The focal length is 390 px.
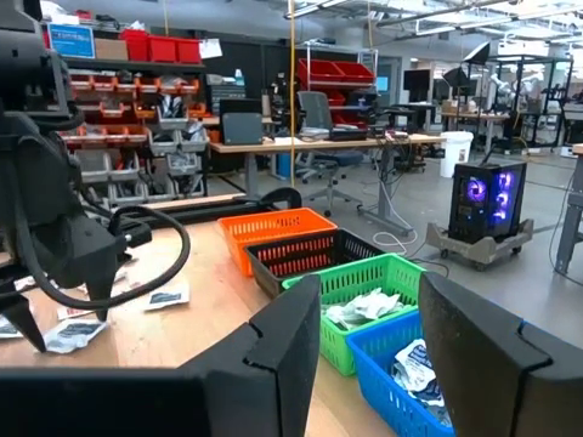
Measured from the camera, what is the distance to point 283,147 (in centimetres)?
233.9

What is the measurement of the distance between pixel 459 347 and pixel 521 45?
5.859 m

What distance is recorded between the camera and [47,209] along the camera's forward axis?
0.296 meters

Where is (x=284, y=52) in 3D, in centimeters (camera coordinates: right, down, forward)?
(-6.8, -196.1, 469.1)

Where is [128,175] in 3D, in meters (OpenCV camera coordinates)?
(-0.884, -0.235, 2.244)

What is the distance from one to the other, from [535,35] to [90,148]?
5058 millimetres

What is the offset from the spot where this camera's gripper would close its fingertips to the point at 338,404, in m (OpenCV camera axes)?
(0.017, 0.132, 0.207)

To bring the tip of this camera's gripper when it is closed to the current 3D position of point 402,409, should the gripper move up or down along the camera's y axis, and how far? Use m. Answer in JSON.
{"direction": "down", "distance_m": 0.112}

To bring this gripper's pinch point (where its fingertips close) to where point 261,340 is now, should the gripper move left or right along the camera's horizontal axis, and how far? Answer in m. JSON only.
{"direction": "left", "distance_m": 0.026}

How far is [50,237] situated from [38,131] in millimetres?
81

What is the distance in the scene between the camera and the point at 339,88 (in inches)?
180.14

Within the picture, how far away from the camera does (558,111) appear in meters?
4.672

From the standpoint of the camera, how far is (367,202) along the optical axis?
3.584 metres

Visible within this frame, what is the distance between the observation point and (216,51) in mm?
4235

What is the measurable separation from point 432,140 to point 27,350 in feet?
9.744

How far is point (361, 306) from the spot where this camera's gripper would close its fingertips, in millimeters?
302

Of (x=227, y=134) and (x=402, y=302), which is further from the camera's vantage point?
(x=227, y=134)

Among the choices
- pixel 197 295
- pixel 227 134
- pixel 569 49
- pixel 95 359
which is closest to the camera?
pixel 95 359

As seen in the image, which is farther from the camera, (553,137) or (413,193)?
(553,137)

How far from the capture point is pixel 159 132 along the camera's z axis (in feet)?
7.243

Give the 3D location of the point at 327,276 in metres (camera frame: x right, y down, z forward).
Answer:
(0.040, 0.063, 0.430)

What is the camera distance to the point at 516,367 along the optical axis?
2.22 inches

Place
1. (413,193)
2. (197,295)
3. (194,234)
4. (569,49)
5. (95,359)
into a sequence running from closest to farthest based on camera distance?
(95,359), (197,295), (194,234), (413,193), (569,49)

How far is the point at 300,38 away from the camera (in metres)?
5.027

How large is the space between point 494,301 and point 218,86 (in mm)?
3544

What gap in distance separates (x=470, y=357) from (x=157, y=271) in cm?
54.1

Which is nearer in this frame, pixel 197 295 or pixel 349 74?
pixel 197 295
